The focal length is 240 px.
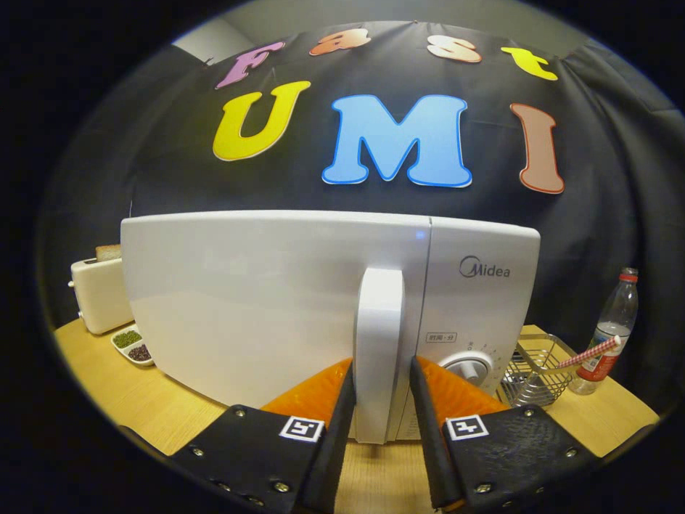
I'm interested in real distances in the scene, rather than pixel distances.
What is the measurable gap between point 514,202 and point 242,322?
1.794ft

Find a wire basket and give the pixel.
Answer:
(538, 372)

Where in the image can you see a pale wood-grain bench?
(128, 390)

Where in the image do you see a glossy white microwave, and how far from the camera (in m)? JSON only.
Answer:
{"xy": [279, 300], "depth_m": 0.133}

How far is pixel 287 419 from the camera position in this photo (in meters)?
0.066

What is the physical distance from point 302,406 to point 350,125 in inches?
23.65

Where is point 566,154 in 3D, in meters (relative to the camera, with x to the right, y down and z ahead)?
(0.546, -0.323, 0.341)

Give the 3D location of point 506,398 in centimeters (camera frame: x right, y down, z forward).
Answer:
(18.1, 19.3, 17.9)

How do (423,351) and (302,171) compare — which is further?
(302,171)

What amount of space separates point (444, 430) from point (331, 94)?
73.3 centimetres

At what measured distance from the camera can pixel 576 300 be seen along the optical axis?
0.357m

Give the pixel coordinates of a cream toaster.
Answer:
[98, 294]

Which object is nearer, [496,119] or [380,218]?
[380,218]

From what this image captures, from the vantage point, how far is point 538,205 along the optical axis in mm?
390

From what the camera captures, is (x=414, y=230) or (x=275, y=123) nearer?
(x=414, y=230)

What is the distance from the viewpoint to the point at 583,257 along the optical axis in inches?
13.66

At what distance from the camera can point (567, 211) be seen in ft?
1.187

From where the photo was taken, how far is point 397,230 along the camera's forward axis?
11.4cm

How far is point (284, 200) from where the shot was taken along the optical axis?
0.553m

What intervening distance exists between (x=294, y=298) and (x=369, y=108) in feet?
1.874

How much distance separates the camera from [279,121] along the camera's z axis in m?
0.539
